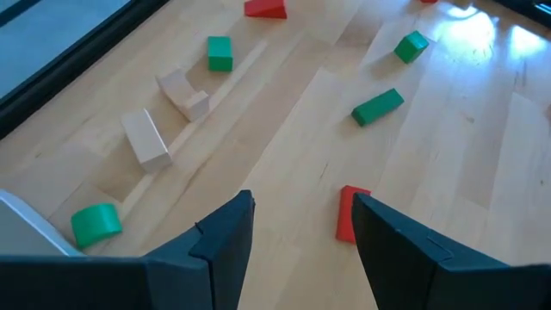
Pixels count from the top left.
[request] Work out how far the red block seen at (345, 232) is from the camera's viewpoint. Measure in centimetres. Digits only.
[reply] 30.5
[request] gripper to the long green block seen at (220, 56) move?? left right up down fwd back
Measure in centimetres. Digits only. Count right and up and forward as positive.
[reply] -8.5, +5.6, +28.5
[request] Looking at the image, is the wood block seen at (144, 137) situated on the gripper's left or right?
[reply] left
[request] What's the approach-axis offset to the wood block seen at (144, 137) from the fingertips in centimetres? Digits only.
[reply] 18.3
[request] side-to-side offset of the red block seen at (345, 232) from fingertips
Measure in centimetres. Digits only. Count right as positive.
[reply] +6.3
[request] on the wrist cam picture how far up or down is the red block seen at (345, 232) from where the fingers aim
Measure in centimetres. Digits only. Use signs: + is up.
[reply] -12.5
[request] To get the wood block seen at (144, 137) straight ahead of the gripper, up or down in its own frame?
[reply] down
